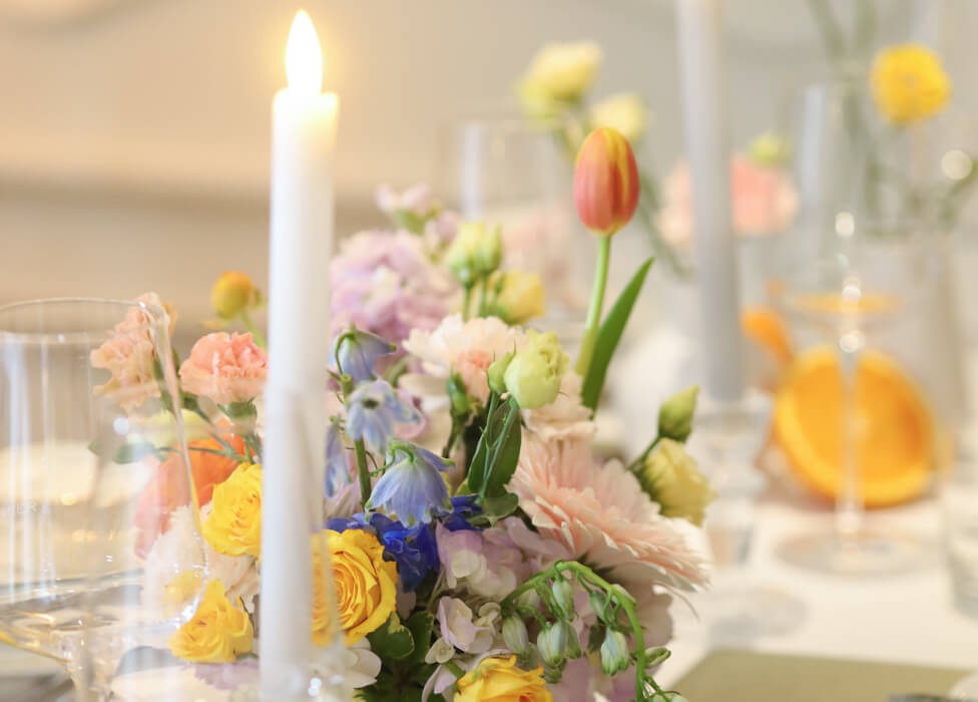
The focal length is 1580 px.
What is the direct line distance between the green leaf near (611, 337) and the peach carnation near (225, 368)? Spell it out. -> one hundred ninety-five millimetres
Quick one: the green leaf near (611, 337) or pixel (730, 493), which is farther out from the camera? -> pixel (730, 493)
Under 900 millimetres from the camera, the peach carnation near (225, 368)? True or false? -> true
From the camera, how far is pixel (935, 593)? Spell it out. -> one thousand ninety-one millimetres
